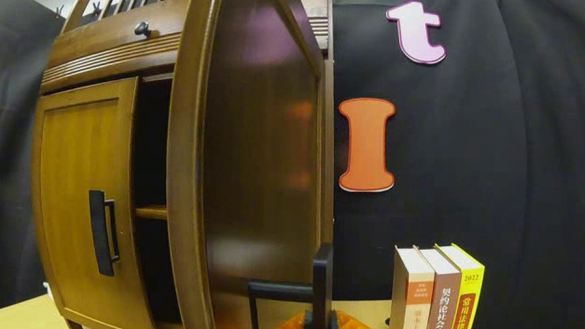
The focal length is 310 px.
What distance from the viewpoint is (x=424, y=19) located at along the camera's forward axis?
2.953 ft

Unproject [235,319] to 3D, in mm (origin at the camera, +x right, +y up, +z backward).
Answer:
(-30, -88, -131)

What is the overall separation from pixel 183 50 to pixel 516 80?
1126 mm

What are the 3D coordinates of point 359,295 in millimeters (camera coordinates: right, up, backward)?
(222, -509, -909)

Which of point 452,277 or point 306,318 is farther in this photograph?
point 452,277

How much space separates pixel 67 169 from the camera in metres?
0.43

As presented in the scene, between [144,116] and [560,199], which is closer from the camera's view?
[144,116]

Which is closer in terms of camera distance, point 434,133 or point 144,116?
point 144,116

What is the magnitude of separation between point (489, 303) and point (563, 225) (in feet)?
1.35

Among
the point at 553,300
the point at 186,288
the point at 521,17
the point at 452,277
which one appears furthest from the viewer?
the point at 521,17

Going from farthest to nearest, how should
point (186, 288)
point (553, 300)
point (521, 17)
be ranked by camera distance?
1. point (521, 17)
2. point (553, 300)
3. point (186, 288)

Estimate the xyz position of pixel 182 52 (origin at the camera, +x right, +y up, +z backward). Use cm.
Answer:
(-5.0, 5.6, -11.8)

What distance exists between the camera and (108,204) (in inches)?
15.86

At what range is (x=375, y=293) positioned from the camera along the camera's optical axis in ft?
2.94

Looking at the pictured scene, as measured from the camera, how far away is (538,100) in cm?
74.4

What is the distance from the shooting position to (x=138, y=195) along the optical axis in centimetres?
44.3

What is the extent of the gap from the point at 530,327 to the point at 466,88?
1.00 m

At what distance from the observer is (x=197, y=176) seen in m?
0.12

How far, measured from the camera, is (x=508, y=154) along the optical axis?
80.9 centimetres

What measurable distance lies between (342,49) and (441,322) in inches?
37.24

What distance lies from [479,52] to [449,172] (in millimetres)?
519

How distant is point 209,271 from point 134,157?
1.260ft

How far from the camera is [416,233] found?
2.889 ft
